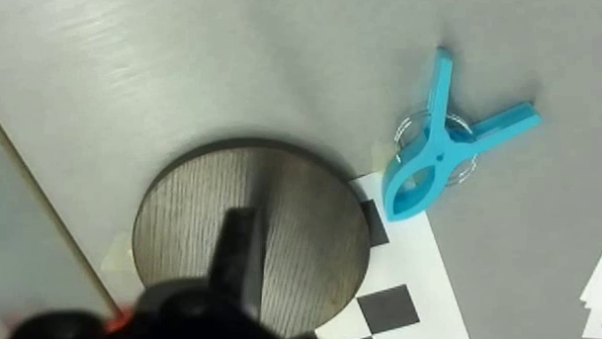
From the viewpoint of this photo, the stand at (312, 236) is 51 centimetres away.
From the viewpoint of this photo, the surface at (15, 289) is 55 centimetres away.
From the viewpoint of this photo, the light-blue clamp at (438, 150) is 47 centimetres away.
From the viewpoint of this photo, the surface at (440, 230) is 52 centimetres away.
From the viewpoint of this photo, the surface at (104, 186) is 51 centimetres away.
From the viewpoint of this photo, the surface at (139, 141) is 49 centimetres away.
